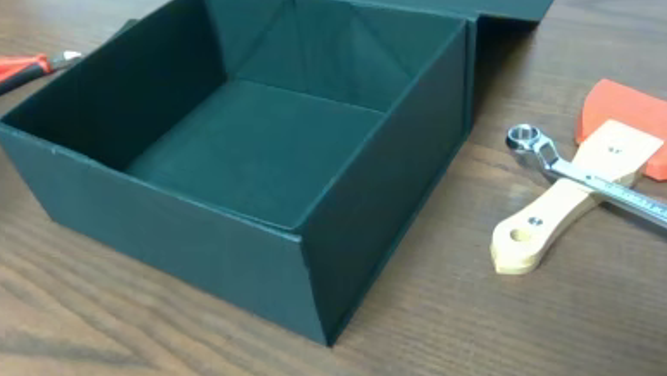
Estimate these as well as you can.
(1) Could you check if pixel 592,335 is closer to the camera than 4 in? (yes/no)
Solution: no
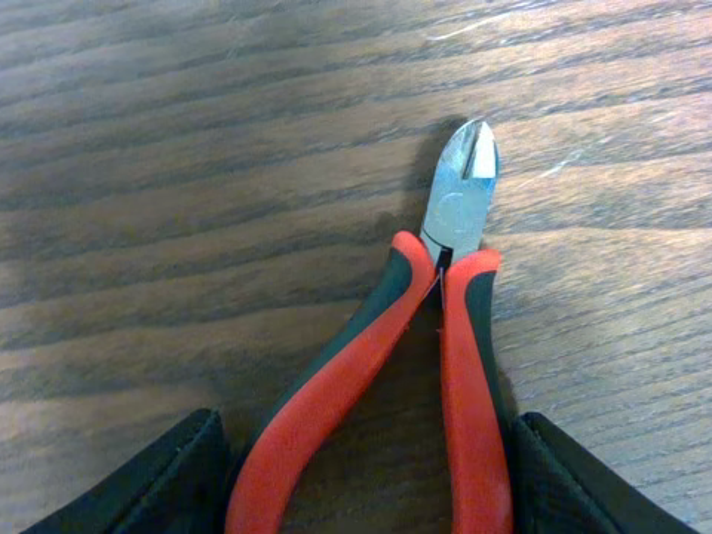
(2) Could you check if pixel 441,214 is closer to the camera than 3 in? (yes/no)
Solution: no
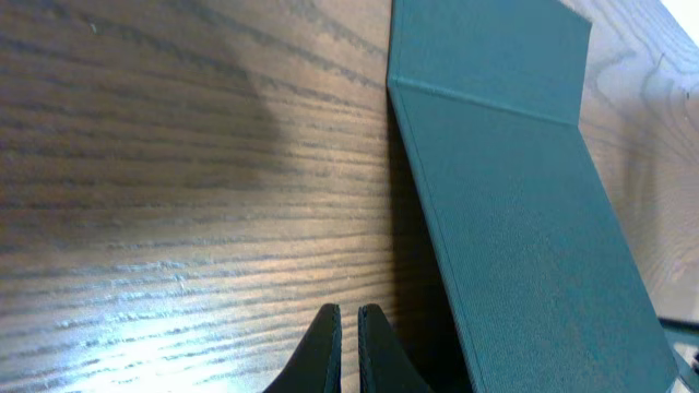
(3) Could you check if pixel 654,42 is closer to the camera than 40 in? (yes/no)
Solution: yes
